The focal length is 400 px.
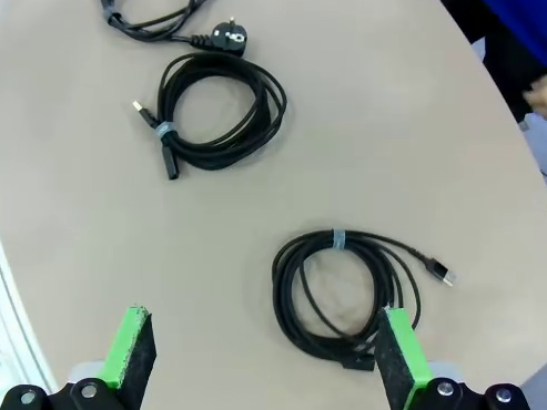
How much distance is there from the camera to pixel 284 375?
36.6cm

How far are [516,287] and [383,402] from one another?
197mm

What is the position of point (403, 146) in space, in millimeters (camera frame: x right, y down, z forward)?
(137, -62, 409)

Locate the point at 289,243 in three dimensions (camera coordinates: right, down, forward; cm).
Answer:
(1.5, 3.6, 37.7)

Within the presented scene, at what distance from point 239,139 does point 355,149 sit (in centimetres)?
11.9

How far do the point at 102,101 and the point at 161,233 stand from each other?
161 millimetres

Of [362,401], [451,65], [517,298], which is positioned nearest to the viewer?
[362,401]

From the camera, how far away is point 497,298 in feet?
1.27

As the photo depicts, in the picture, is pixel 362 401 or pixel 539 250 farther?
pixel 539 250

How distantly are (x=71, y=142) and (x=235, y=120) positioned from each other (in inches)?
7.04

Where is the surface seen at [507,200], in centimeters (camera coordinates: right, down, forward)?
(26.7, -0.7, 40.7)

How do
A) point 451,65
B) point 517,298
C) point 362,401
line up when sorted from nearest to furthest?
point 362,401
point 517,298
point 451,65

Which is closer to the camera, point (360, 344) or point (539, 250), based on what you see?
point (360, 344)

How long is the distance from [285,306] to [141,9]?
1.212 ft

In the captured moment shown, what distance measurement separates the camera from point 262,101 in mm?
391

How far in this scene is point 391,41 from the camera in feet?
1.41

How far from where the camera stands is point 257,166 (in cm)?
39.7

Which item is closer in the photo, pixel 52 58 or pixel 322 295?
pixel 322 295

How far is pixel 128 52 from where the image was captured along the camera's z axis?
0.41 metres

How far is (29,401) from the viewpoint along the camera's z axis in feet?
0.26

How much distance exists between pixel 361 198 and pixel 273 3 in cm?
24.5

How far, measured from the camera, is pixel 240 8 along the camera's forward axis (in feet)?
1.40

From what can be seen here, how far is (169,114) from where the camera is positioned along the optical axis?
1.270 feet
